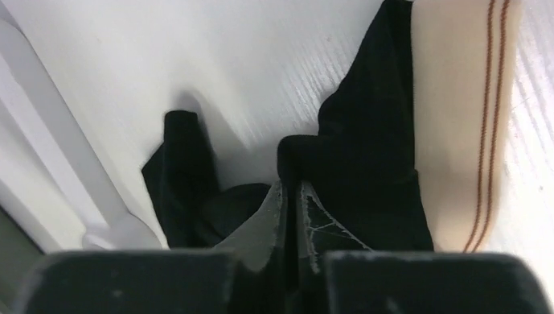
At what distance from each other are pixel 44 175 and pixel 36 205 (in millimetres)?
55

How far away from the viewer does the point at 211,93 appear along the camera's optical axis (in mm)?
186

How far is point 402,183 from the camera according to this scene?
0.15 m

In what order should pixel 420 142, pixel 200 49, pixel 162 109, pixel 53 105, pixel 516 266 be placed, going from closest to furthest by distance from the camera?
pixel 516 266 < pixel 420 142 < pixel 200 49 < pixel 162 109 < pixel 53 105

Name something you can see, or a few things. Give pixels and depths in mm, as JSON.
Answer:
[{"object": "beige striped waistband", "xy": [460, 114], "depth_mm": 127}, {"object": "black fabric", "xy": [367, 146], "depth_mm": 151}]

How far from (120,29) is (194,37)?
0.05m

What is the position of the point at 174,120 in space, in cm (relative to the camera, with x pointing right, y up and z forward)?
(-5.6, 2.0, 19.3)

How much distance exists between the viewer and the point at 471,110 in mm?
124

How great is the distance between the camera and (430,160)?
141 mm

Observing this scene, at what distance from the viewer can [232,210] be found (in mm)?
197

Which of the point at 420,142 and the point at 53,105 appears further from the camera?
the point at 53,105

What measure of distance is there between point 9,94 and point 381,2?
0.783ft

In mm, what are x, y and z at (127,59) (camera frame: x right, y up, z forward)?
(-84, 55, 198)

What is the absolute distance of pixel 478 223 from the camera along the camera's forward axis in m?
0.14

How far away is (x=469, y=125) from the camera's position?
12.7 cm

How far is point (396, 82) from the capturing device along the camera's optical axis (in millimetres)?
133

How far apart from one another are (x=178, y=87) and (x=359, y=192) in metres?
0.11

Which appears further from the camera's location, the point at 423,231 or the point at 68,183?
the point at 68,183
